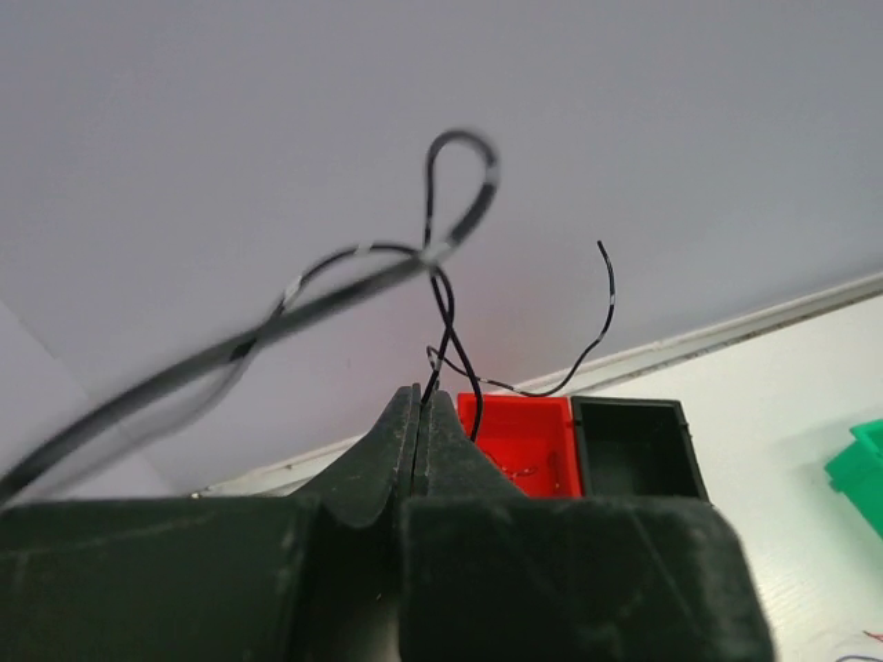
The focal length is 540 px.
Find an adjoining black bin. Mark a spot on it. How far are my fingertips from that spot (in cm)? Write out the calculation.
Where the fingertips would meet: at (424, 397), depth ≈ 14.9 cm
Adjoining black bin: at (632, 442), depth ≈ 62.2 cm
Ahead = object depth - fingertip depth = 62.2 - 14.9 = 47.3 cm
Right of the fingertips ≈ 22.2 cm
Down from the fingertips ≈ 10.3 cm
Total distance = √(ahead² + right² + down²) = √(47.3² + 22.2² + 10.3²) = 53.3 cm
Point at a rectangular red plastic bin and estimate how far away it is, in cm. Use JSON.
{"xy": [526, 435], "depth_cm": 61.5}
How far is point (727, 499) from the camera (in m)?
0.589
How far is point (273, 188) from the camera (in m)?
0.373
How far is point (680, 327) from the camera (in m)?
0.735
